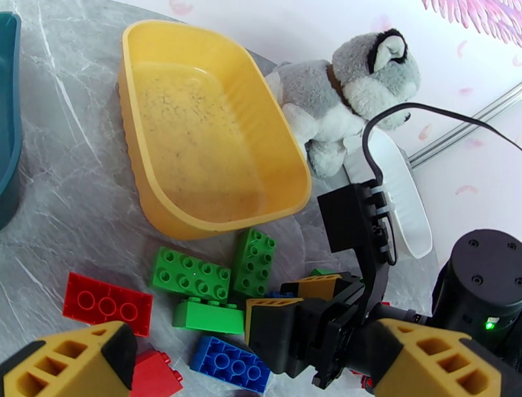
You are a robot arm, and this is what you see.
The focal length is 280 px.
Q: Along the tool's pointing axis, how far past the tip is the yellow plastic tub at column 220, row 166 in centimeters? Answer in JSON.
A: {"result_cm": 21.5}
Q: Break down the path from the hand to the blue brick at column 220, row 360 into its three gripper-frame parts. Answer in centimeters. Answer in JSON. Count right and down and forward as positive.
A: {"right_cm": -2.9, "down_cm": 11.1, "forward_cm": 5.4}
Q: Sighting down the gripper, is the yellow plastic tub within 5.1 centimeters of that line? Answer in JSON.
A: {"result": true}
